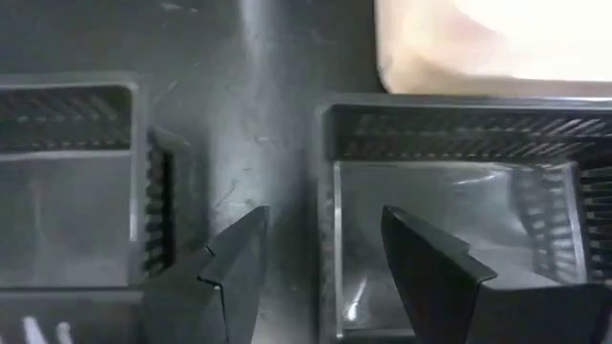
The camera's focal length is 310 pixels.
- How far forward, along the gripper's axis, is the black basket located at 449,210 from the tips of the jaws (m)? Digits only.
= 0.050
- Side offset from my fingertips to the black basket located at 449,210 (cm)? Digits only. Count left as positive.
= -6.7
